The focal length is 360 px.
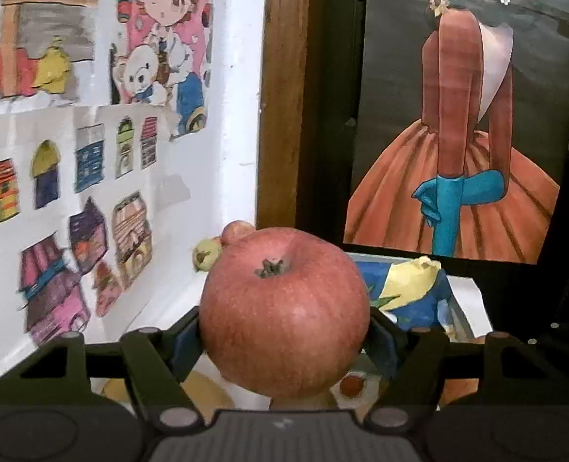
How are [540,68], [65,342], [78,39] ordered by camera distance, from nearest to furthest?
1. [65,342]
2. [78,39]
3. [540,68]

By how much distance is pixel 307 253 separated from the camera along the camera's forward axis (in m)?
0.127

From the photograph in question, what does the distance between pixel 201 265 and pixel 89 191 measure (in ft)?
0.997

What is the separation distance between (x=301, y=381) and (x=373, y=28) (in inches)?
32.82

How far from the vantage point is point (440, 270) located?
565 millimetres

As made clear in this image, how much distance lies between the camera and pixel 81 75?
273mm

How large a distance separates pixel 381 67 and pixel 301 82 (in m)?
0.276

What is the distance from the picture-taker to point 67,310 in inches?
11.60

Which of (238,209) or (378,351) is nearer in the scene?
(378,351)

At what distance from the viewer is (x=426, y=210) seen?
87.5cm

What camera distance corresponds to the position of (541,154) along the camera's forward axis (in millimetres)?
760

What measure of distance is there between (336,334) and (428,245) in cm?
88.3

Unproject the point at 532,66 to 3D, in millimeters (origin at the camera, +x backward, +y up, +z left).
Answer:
(-679, 415, -630)

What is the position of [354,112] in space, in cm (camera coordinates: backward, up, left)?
(-81.3, 28.2, -16.7)

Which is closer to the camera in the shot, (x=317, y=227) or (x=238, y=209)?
(x=238, y=209)

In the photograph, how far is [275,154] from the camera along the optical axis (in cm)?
66.3

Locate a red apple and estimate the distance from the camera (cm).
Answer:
(284, 311), 10.8 cm

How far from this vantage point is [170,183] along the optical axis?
48.7cm
